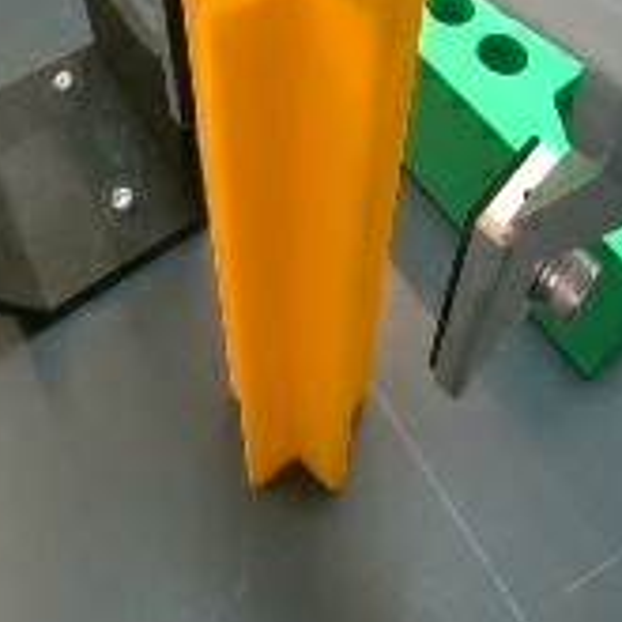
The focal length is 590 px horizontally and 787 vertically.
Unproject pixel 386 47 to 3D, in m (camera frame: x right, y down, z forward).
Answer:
(0.013, -0.034, 0.102)

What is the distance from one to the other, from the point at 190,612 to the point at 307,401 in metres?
0.068

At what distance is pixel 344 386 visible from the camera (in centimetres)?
17.4

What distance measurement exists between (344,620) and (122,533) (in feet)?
0.269

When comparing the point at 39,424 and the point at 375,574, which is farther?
the point at 39,424

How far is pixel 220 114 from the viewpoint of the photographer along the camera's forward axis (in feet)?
0.371

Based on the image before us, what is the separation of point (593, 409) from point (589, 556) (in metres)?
0.046

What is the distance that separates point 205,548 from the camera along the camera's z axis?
0.207 m

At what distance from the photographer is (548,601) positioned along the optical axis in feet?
0.664

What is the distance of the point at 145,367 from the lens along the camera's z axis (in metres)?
0.238

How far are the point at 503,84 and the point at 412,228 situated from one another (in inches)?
2.37

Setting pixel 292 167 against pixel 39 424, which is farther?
pixel 39 424

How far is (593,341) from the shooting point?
229 mm

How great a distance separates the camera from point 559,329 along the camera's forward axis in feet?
0.794

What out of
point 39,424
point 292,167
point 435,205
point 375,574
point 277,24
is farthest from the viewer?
point 435,205

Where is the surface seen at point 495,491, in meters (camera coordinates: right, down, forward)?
(0.068, 0.050, 0.219)

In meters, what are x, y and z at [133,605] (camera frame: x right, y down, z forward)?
(-0.061, 0.075, 0.197)

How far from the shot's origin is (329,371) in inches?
6.69

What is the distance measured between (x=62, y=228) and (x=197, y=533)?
125 mm

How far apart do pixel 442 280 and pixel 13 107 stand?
0.734ft

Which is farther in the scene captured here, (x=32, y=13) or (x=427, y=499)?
(x=32, y=13)

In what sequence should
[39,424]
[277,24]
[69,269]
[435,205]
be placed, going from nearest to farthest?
[277,24]
[39,424]
[69,269]
[435,205]

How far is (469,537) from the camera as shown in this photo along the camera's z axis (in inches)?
8.31
